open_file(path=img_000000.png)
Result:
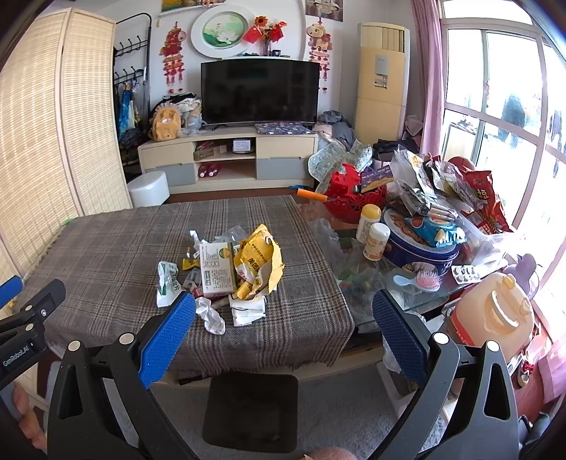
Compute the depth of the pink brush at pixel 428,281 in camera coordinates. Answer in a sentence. I'd estimate 41.8 cm.
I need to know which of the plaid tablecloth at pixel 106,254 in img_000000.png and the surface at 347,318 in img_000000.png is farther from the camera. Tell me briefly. the plaid tablecloth at pixel 106,254 in img_000000.png
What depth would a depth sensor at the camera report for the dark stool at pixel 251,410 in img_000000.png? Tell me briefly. Roughly 33.6 cm.
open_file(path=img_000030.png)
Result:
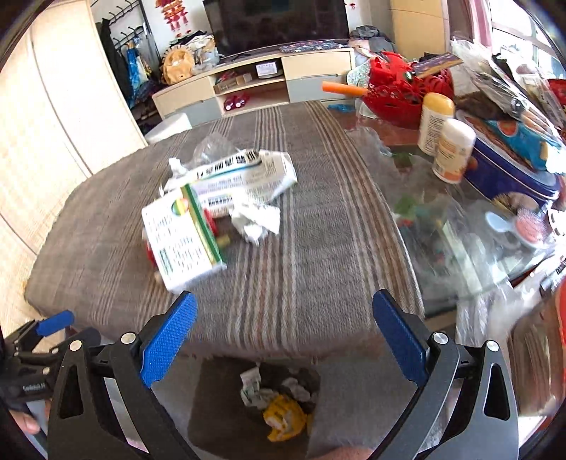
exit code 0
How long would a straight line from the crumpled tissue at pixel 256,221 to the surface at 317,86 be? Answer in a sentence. I get 143.9 cm.
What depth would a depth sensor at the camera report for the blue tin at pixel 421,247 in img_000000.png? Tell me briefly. Roughly 44.3 cm.
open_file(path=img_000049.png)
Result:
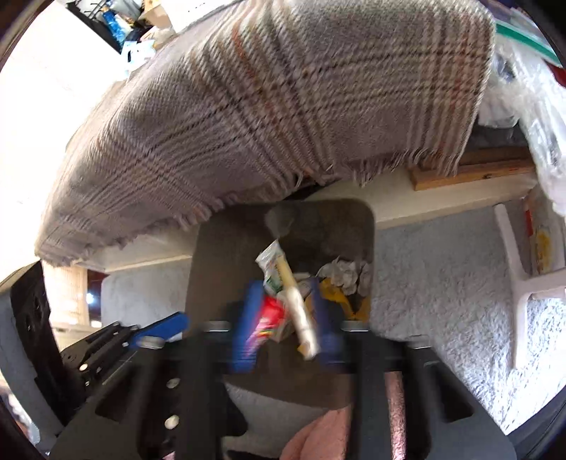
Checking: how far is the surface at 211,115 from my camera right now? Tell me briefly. Maybe 10.9 cm.
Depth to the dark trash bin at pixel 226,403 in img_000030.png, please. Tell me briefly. Roughly 40.2 cm from the viewpoint.
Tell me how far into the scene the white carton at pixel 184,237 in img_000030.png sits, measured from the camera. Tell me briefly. Depth: 20.4 cm.
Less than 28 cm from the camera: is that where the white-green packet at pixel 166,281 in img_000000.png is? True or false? False.
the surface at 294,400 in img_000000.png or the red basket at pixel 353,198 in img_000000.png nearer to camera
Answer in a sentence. The surface at 294,400 in img_000000.png is closer to the camera.
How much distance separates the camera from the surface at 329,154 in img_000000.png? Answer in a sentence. I'd say 174.1 cm.
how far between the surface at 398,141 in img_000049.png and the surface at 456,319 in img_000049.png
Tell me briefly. Best guess: 36.4 cm.
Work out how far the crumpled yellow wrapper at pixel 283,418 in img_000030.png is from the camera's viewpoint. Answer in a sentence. I'd estimate 32.7 cm.
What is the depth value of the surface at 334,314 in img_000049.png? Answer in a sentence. Its depth is about 9.0 cm.
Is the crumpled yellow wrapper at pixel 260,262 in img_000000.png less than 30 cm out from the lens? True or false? False.
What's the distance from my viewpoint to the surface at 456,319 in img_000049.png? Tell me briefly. Close to 28.5 cm.
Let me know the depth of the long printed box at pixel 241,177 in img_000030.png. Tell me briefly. Approximately 25.6 cm.
